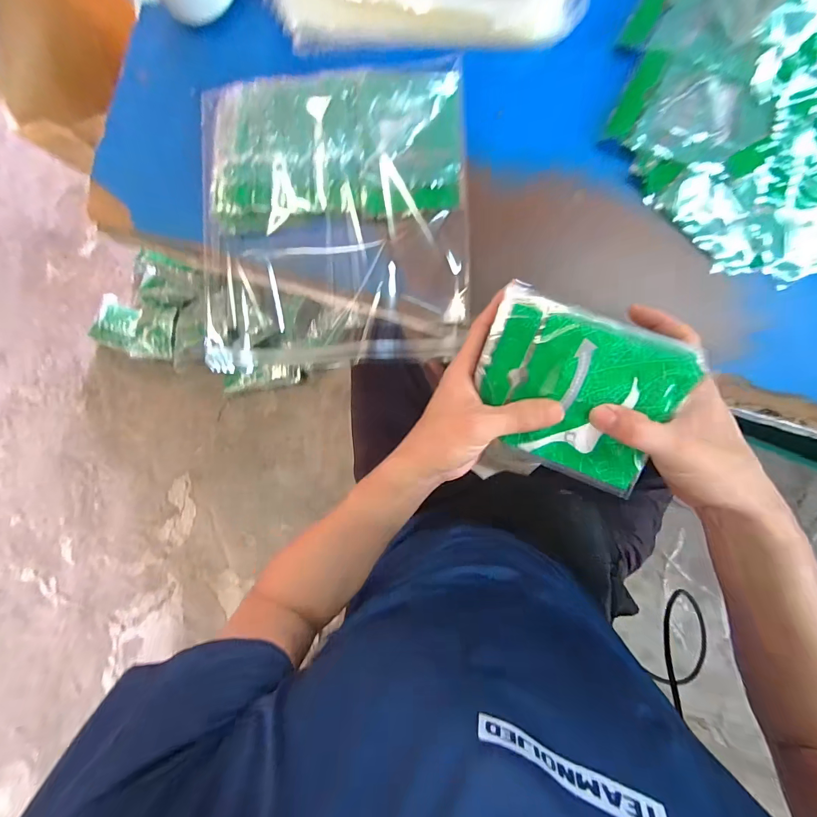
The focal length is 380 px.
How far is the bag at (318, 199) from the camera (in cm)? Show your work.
Endpoints: (332, 70), (330, 364)
True size ≈ 32.4 cm
Size in pixels = √((332 − 330)² + (364 − 70)²) = 294 px
Distance from the camera = focal length × true size ÷ size in pixels = 380 × 32.4 ÷ 294 = 41.9 cm
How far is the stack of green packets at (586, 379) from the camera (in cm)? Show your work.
Endpoints: (484, 344), (673, 417)
True size ≈ 15.2 cm
Size in pixels = √((673 − 484)² + (417 − 344)²) = 203 px
Distance from the camera = focal length × true size ÷ size in pixels = 380 × 15.2 ÷ 203 = 28.5 cm
